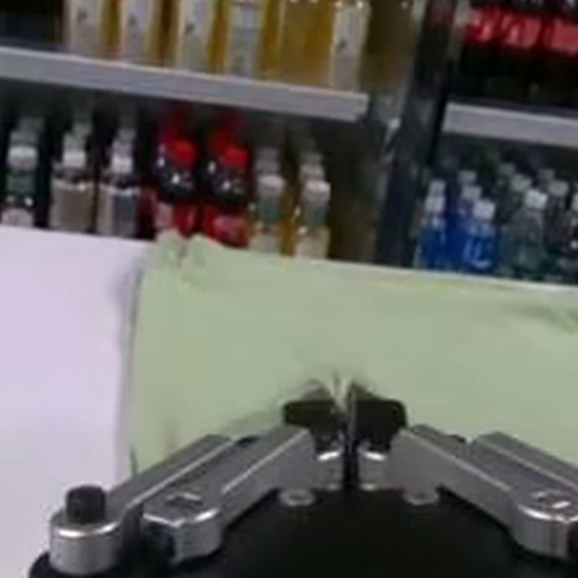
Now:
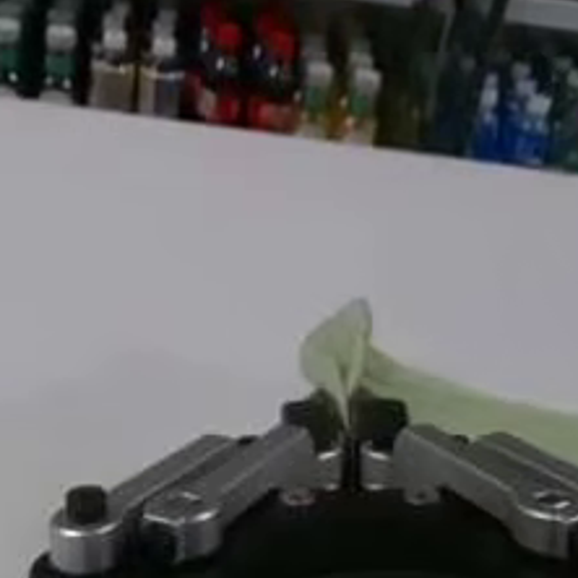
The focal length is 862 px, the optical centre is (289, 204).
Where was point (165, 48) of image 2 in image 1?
[123, 165]
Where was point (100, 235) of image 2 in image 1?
[23, 340]
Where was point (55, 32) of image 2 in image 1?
[18, 153]
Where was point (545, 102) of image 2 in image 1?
[489, 207]
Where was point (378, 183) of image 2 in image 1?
[290, 286]
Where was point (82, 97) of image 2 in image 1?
[42, 214]
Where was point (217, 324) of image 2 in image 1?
[124, 417]
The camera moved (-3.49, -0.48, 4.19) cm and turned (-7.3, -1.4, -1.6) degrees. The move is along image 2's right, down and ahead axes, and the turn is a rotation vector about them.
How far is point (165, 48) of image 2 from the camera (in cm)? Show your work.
In image 1: (123, 165)
Lens distortion: small
With the camera's turn undone = (123, 165) rotated by (7.3, 1.4, 1.6) degrees = (145, 50)
Shift in x = 145 - 165 = -20 px
Pixels from centre = 145 - 289 = -144 px
Depth = (focal length × move right - pixels from centre × move ahead) / shift = (862 × (-3.49) - (-144) × 4.19) / (-20) = (-3008.38 - (-603.36)) / (-20) = -2405.02 / (-20) = 120.3 cm
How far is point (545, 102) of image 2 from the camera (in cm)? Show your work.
In image 1: (489, 207)
Lens distortion: small
With the camera's turn undone = (489, 207) rotated by (7.3, 1.4, 1.6) degrees = (514, 102)
Shift in x = 514 - 545 = -31 px
Pixels from centre = 514 - 289 = 225 px
Depth = (focal length × move right - pixels from centre × move ahead) / shift = (862 × (-3.49) - 225 × 4.19) / (-31) = (-3008.38 - 942.75) / (-31) = -3951.13 / (-31) = 127.5 cm
